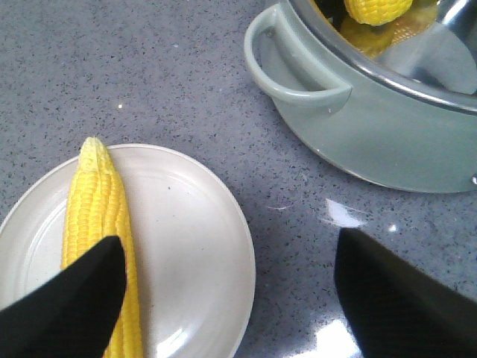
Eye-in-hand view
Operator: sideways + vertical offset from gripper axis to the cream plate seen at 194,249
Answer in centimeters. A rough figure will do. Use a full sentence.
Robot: The in-plane displacement from the gripper axis to the cream plate seen at 194,249 amounts to 3 centimeters left and 10 centimeters down.
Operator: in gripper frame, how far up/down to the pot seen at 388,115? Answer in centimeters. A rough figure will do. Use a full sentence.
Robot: The up/down offset of the pot seen at 388,115 from the tool axis, in the gripper's frame, is 2 centimeters up.
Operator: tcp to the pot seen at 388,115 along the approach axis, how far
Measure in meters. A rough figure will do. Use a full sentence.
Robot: The remaining forward travel before the fingers are even with the pot seen at 388,115 is 0.10 meters.
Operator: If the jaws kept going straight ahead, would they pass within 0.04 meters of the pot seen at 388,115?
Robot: no
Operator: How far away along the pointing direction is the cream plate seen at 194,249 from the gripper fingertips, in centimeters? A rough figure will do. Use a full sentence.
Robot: Measured along the approach axis, the fingertips are short of the cream plate seen at 194,249 by 14 centimeters.
